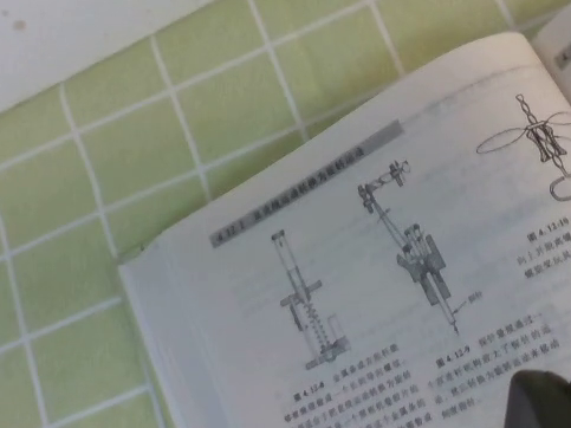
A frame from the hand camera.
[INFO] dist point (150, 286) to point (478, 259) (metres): 0.140
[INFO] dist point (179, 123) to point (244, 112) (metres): 0.032
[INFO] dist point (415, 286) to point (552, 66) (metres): 0.110
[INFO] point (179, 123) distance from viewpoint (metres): 0.339
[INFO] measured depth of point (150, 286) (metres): 0.312
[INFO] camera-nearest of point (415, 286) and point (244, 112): point (415, 286)
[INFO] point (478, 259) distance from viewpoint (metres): 0.261
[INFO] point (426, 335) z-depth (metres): 0.261
